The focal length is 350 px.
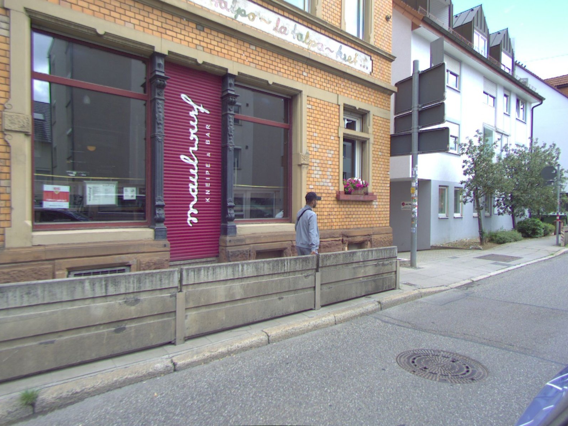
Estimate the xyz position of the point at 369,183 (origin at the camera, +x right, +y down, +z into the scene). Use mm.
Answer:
(2124, -709, 8813)

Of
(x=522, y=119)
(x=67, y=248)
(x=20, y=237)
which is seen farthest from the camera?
(x=522, y=119)

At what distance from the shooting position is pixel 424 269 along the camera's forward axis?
28.7 ft

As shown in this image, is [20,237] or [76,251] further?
[76,251]

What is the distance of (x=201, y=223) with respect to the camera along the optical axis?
19.9 feet

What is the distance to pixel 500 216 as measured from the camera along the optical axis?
65.7 ft

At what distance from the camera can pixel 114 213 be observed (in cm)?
598

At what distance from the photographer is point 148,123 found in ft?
17.8

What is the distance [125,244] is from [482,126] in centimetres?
1870

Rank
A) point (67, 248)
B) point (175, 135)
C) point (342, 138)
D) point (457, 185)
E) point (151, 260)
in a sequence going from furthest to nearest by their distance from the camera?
point (457, 185)
point (342, 138)
point (175, 135)
point (151, 260)
point (67, 248)

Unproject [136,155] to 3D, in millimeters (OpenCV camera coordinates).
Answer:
(-2652, -994, 6257)

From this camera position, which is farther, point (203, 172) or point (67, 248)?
point (203, 172)

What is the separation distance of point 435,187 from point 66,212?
1396cm

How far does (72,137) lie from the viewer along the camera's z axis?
454 inches

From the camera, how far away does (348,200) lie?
8310 mm

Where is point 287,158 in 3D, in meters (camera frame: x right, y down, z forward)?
(0.07, -1.11, 7.45)

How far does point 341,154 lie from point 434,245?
7.56 m

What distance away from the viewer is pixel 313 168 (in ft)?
24.7

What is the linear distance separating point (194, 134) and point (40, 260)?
114 inches

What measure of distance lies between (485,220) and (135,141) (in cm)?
1815

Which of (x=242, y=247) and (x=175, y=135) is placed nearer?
(x=175, y=135)

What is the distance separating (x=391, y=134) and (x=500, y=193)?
37.2ft

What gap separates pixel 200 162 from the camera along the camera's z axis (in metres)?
6.01
